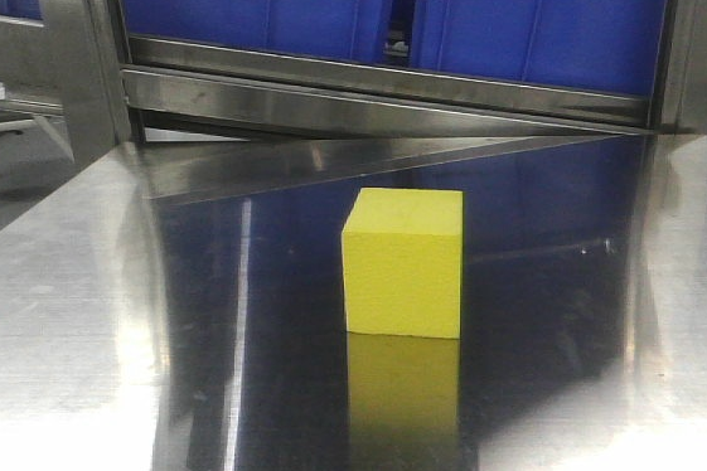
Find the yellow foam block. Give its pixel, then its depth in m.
(402, 247), 0.307 m
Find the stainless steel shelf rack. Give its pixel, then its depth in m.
(233, 151), 0.680 m
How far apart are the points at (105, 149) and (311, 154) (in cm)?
22.2
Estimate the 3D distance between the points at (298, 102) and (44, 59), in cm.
28.9
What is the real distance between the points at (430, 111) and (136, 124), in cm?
33.0
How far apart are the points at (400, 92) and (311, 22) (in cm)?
13.9
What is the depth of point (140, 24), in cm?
72.5
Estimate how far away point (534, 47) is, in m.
0.707
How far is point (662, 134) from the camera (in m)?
0.672
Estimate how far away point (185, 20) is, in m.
0.721
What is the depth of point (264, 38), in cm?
72.8
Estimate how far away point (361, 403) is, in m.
0.344
